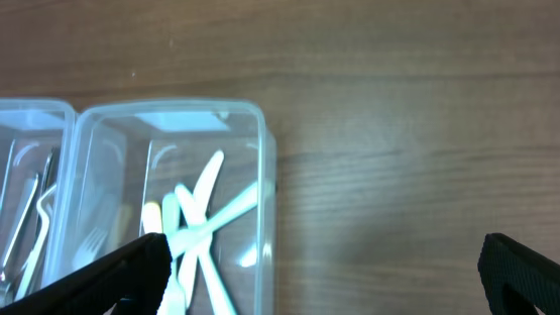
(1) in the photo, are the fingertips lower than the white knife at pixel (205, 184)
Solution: Yes.
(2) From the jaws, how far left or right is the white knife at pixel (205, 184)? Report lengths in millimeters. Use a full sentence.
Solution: The sideways correction needed to align the end effector with the white knife at pixel (205, 184) is 133 millimetres left.
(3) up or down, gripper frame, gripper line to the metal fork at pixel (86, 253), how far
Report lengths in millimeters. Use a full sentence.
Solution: Looking through the wrist camera, the vertical separation between the gripper's forward line and the metal fork at pixel (86, 253) is 189 millimetres down.
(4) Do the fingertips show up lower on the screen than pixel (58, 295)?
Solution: No.
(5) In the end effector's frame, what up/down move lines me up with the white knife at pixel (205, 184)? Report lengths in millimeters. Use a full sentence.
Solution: The up/down offset of the white knife at pixel (205, 184) from the tool axis, in the tool frame, is 139 millimetres down.
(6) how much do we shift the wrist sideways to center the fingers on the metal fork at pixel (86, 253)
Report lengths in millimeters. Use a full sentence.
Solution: The TCP must translate sideways to align with the metal fork at pixel (86, 253), by 249 millimetres left.
